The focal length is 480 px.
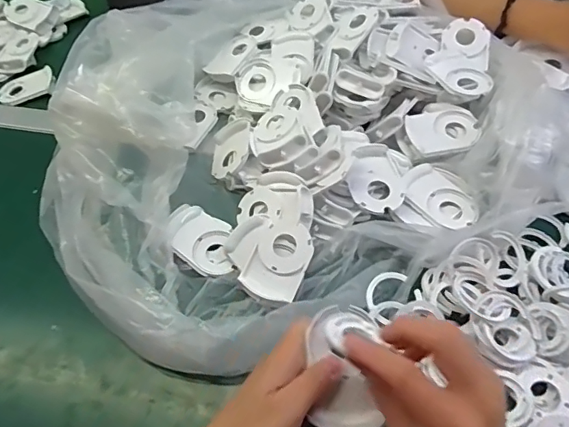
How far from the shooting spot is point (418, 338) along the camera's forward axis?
296 millimetres

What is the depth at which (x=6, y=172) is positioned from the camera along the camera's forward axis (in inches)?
23.09

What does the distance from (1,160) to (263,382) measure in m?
0.478

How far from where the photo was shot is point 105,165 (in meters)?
0.523

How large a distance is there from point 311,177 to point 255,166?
81 mm

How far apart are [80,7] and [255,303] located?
0.666 meters

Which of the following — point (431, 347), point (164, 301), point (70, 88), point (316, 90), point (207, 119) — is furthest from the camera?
point (207, 119)

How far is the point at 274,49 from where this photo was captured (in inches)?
25.46

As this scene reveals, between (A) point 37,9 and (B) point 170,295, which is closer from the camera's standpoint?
(B) point 170,295

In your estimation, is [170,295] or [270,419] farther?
[170,295]

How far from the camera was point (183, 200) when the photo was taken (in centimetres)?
54.0

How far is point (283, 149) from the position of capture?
1.721 feet

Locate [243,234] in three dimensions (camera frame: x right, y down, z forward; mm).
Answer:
(-42, 21, 493)

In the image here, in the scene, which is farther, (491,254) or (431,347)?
(491,254)

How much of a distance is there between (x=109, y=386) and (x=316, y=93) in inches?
14.91

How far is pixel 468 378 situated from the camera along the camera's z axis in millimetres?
280

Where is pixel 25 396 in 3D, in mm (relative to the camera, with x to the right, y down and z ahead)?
(-233, 164, 428)

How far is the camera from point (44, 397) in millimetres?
425

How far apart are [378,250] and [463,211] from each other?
10.3 cm

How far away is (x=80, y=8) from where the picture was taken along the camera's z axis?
82.4cm

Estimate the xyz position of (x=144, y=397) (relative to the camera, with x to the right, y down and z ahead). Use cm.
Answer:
(-12.2, 16.0, 42.1)

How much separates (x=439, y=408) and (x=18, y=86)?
2.344 feet

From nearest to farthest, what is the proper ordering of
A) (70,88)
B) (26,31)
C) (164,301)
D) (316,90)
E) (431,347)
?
(431,347)
(164,301)
(70,88)
(316,90)
(26,31)
